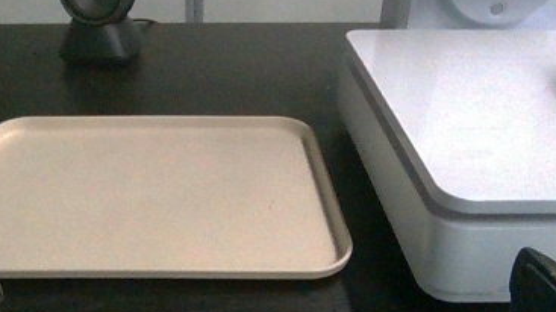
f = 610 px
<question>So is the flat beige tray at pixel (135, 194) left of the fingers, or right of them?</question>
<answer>left</answer>
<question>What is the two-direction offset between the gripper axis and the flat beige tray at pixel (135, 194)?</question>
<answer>left 2.2 inches, down 8.4 inches</answer>
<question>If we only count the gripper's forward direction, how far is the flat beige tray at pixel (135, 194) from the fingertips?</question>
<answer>about 13.3 inches</answer>
